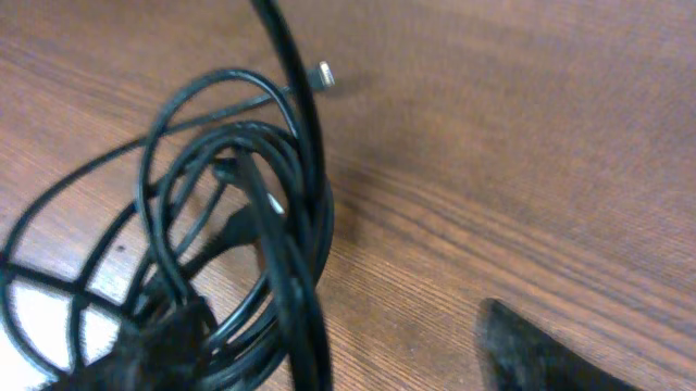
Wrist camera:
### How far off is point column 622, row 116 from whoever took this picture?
20.3 cm.

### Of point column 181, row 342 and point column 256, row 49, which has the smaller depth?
Point column 181, row 342.

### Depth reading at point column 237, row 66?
27.8 cm.

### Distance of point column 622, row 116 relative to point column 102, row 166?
35.9 cm.

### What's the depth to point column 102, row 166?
27.4 cm.

